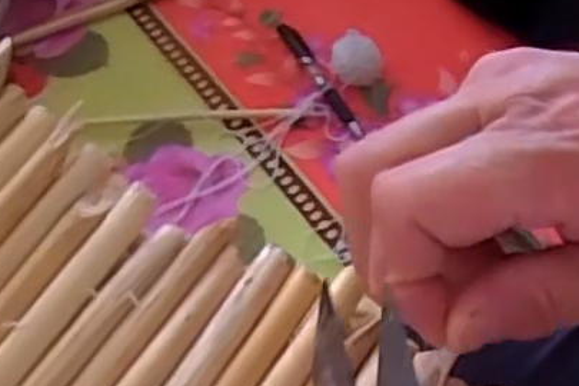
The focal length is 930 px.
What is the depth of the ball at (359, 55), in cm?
82.4
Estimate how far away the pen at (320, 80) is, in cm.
83.1
